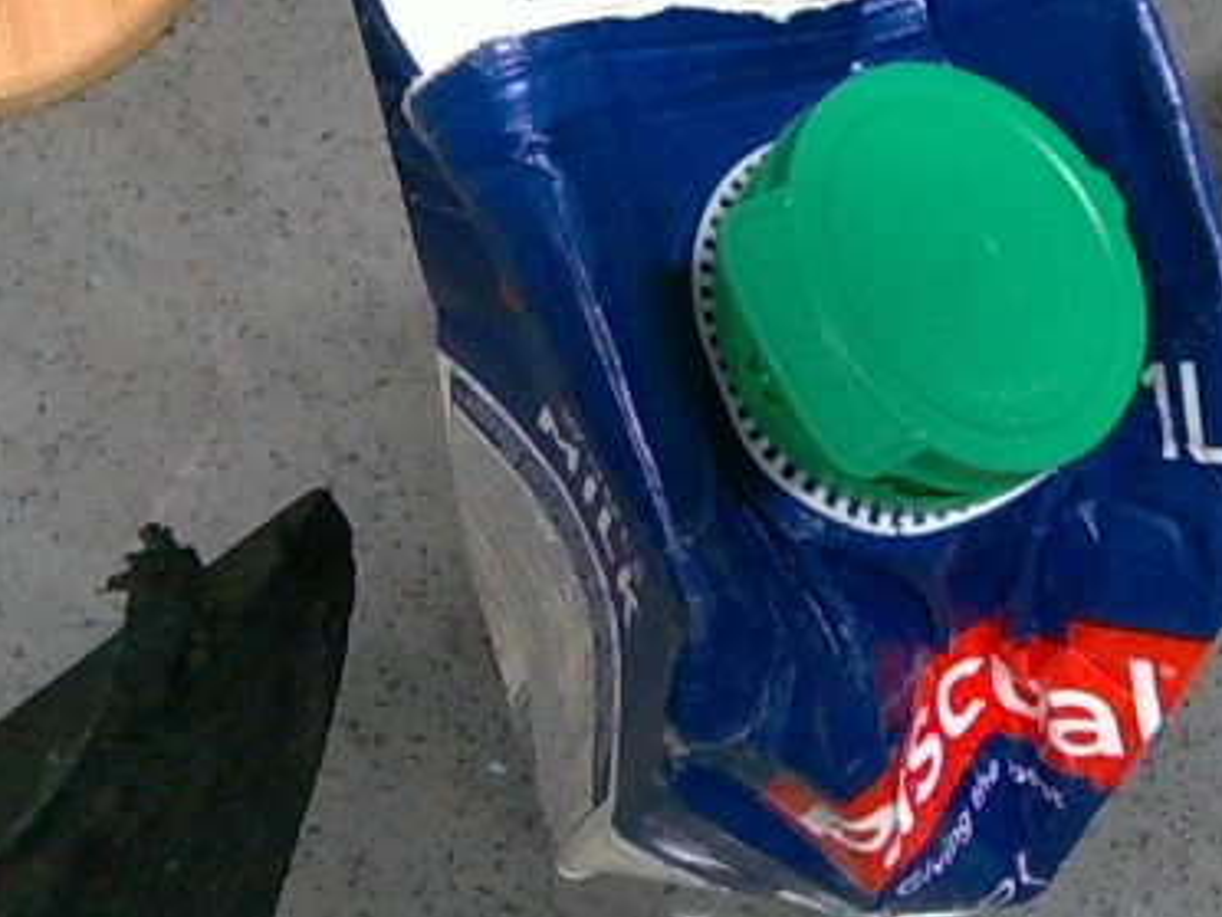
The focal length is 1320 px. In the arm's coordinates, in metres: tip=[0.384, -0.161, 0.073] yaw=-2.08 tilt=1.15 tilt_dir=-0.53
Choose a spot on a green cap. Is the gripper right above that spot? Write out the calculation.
Green cap: pixel (924, 284)
Where the gripper would land: (882, 581)
Gap right in the picture ~ 0.000 m
Gap up in the picture ~ 0.009 m
Picture right, in the arm's axes = (cos(yaw), sin(yaw)) = (cos(-2.08), sin(-2.08)) = (-0.487, -0.873)
Picture up, in the arm's axes = (-sin(yaw), cos(yaw)) = (0.873, -0.487)
Move = gap right * picture right + gap up * picture up = 0.000 * (-0.487, -0.873) + 0.009 * (0.873, -0.487) = (0.008, -0.004) m
Target = tip + move = (0.384, -0.161) + (0.008, -0.004) = (0.392, -0.165) m
Distance to move = sqrt(0.008**2 + (-0.004)**2) = 0.009 m
Lined up (within 0.02 m)? 0.009 < 0.02, so yes
